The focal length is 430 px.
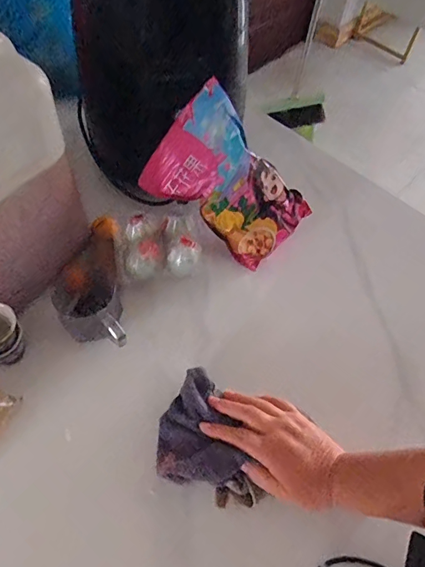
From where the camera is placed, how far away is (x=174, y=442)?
47.6 cm

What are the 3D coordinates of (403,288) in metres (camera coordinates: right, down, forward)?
(0.306, 0.008, 0.695)

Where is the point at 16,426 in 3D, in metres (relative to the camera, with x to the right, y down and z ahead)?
(-0.224, 0.164, 0.496)

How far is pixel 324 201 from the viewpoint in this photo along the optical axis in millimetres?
728

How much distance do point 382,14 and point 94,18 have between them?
213.5 centimetres

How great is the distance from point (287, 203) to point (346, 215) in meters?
0.137

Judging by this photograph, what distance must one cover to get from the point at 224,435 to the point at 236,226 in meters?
0.283

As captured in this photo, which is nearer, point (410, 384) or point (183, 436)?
point (183, 436)

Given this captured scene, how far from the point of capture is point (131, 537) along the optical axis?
0.457m

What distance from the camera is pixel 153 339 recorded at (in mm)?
568

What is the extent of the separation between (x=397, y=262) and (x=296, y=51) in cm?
179.8

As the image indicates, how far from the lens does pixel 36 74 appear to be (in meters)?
0.420

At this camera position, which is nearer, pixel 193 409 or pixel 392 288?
pixel 193 409

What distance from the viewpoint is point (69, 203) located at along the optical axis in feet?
1.759

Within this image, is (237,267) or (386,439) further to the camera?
(237,267)

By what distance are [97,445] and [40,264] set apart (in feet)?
0.741

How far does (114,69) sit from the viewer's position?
0.596 meters

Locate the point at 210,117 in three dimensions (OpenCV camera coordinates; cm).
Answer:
(-0.3, -21.9, 57.2)

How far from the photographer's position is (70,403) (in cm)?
51.0

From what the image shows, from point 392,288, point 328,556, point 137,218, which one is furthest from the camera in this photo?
point 392,288

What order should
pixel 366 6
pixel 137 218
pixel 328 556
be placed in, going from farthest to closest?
pixel 366 6, pixel 137 218, pixel 328 556

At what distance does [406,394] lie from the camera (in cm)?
55.4

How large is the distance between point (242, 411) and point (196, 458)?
7.1 centimetres
